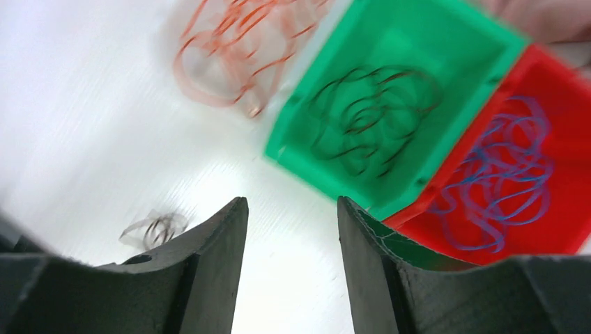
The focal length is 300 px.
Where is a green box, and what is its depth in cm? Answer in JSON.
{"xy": [431, 36], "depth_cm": 25.7}
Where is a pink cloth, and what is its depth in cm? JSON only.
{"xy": [553, 20], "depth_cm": 23.4}
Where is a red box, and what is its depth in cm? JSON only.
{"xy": [540, 79], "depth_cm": 22.3}
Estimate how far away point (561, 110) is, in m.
0.239
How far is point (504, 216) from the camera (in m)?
0.264
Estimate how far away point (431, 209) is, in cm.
29.4
